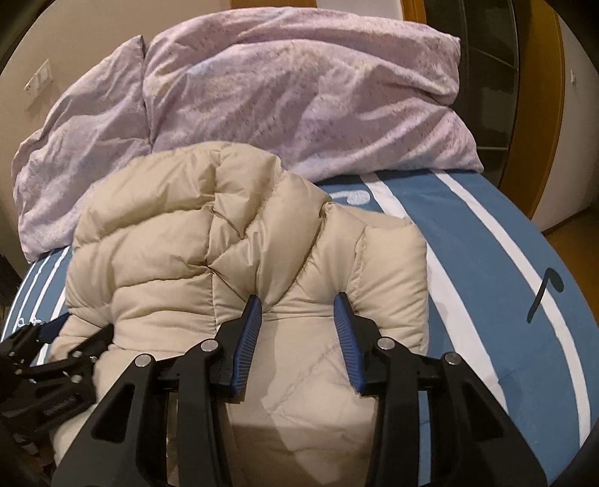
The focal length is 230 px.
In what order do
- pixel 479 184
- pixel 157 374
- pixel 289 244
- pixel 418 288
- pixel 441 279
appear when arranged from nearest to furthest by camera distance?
pixel 157 374 → pixel 418 288 → pixel 289 244 → pixel 441 279 → pixel 479 184

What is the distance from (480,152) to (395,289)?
50.30 inches

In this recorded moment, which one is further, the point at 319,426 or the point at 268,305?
the point at 268,305

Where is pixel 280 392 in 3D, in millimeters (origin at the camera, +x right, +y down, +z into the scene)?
(-7, 62, 81)

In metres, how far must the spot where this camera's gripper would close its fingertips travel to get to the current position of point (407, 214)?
0.193

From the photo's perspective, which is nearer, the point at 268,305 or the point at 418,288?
the point at 418,288

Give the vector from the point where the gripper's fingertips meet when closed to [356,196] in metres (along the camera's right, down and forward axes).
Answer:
(0.076, -0.098, 0.162)

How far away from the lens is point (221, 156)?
5.04 inches

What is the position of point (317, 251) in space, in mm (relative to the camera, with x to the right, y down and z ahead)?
(10, 4, 118)

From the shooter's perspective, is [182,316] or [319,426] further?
[182,316]

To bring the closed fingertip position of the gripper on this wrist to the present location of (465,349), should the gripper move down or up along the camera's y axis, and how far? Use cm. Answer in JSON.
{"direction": "down", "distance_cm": 4.7}

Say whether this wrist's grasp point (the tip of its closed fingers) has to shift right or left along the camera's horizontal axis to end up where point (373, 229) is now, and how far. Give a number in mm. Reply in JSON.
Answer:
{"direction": "right", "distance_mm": 38}

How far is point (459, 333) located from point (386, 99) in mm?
296

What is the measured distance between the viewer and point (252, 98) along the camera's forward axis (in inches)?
10.02

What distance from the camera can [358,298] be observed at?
10.7 cm

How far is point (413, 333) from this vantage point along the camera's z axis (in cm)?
8.8

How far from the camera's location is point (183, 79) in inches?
9.46

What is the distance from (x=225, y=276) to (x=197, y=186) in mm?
54

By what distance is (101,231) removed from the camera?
0.120 meters

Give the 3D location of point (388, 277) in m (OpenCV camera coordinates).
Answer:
(0.041, 0.016, 0.099)

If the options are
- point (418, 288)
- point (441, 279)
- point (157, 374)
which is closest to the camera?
point (157, 374)

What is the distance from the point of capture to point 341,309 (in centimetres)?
10.3

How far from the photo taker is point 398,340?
0.088m

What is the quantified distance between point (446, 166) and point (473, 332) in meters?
0.285

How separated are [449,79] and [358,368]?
46.8 centimetres

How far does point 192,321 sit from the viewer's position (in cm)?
10.5

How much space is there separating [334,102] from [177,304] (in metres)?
0.276
